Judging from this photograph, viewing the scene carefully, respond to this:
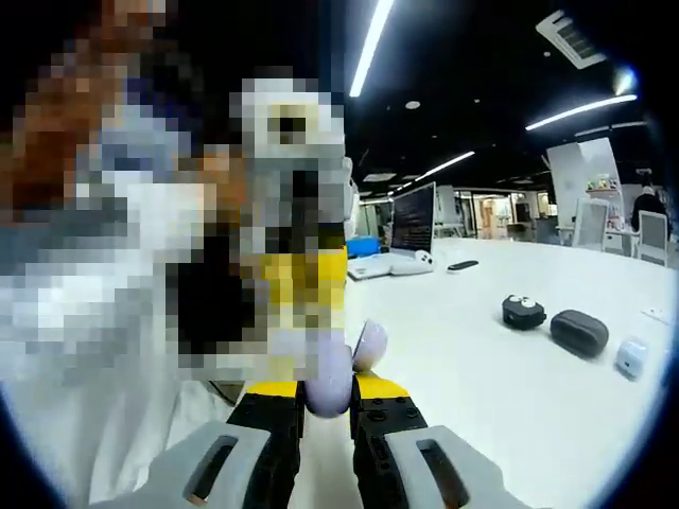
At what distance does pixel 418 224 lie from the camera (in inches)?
27.87

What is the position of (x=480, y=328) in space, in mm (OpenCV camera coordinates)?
(195, 79, 239)

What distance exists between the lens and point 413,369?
198mm

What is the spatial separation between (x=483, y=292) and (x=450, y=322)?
15.2 cm

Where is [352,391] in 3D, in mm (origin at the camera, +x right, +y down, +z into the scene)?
(10, 56, 90)

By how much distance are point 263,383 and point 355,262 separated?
78.6 cm

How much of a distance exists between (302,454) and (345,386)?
0.286 feet

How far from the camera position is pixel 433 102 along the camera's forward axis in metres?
2.244

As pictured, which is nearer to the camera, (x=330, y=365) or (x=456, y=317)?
(x=330, y=365)

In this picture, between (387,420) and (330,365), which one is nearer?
(387,420)

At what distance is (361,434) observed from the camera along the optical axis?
0.060 metres

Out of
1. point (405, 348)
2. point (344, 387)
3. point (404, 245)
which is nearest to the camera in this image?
point (344, 387)

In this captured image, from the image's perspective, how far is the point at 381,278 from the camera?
61.2 cm

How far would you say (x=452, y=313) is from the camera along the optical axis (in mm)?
305

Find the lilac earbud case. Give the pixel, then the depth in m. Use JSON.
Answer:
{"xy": [330, 381], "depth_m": 0.086}

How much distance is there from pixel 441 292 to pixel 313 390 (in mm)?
397

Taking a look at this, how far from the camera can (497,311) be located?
0.269 meters

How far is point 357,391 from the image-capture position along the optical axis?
8.7 centimetres
